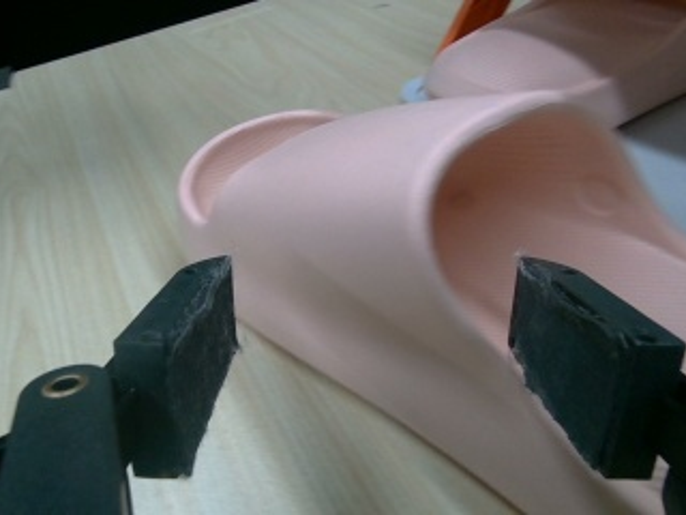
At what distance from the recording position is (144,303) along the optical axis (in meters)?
0.184

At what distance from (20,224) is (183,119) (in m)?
0.113

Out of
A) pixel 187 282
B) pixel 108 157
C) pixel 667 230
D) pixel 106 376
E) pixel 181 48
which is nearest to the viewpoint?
pixel 106 376

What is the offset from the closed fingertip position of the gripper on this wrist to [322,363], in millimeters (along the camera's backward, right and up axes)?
(-37, -13, -28)

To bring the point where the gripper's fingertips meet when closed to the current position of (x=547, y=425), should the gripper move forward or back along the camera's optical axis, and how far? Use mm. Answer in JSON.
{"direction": "back", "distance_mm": 22}

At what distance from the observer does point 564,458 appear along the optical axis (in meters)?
0.092

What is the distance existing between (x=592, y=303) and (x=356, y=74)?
0.899 feet

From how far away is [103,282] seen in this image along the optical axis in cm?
19.6

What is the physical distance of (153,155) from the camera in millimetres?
266

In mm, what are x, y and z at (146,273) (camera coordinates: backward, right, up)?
(-196, -83, -7)

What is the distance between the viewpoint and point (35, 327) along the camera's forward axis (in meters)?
0.181

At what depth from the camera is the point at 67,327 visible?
17.9cm

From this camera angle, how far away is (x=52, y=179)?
258mm

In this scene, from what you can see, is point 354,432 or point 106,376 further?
point 354,432

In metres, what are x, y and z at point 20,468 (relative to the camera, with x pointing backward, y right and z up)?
(-0.048, -0.034, -0.022)

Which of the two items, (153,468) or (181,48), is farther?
(181,48)

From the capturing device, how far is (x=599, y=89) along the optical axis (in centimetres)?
19.9

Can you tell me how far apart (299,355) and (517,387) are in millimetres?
82

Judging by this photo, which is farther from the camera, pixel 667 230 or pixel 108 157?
pixel 108 157

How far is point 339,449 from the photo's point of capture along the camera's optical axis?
136 mm

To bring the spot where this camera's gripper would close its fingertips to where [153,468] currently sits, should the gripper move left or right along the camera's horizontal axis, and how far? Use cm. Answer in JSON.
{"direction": "left", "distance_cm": 3.5}

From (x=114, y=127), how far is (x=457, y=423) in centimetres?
27.8

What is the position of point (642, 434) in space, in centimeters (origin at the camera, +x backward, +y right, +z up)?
(-6.8, 4.3, -2.6)

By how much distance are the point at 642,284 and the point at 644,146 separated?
81 mm

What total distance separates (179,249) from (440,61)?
0.155 meters

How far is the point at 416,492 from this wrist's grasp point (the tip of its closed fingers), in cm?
6.0

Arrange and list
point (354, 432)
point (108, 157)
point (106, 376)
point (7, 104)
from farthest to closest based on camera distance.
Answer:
point (7, 104)
point (108, 157)
point (354, 432)
point (106, 376)
